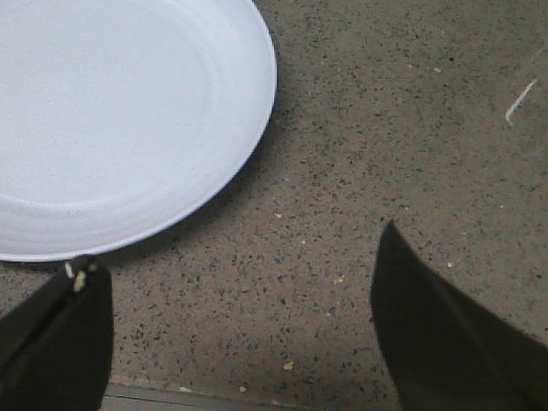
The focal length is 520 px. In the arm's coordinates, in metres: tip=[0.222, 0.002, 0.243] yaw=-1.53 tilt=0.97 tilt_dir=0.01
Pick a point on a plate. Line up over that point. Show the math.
Plate: at (85, 73)
Going straight down, the gripper lands at: (228, 395)
Gap right in the picture ≈ -0.086 m
Gap up in the picture ≈ 0.178 m
Picture right, in the arm's axes = (cos(yaw), sin(yaw)) = (cos(-1.53), sin(-1.53)) = (0.041, -0.999)
Picture up, in the arm's axes = (-sin(yaw), cos(yaw)) = (0.999, 0.041)
Move = gap right × picture right + gap up × picture up = -0.086 × (0.041, -0.999) + 0.178 × (0.999, 0.041) = (0.174, 0.093) m
New position = tip + move = (0.222, 0.002) + (0.174, 0.093) = (0.396, 0.095) m
Length of the move = √(0.174² + 0.093²) = 0.197 m
Lined up before the move (within 0.02 m)? 0.197 ≥ 0.02, so no
